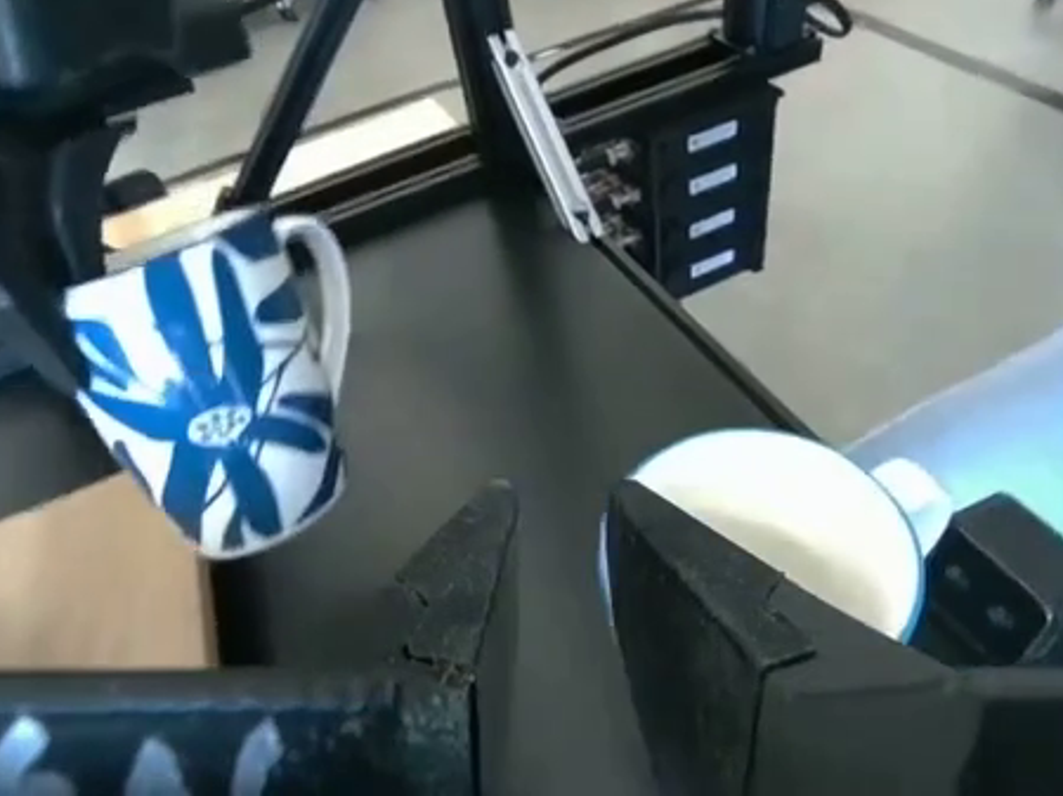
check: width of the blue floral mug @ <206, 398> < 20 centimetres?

yes

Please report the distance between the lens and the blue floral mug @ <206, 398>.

24.5 centimetres or so.

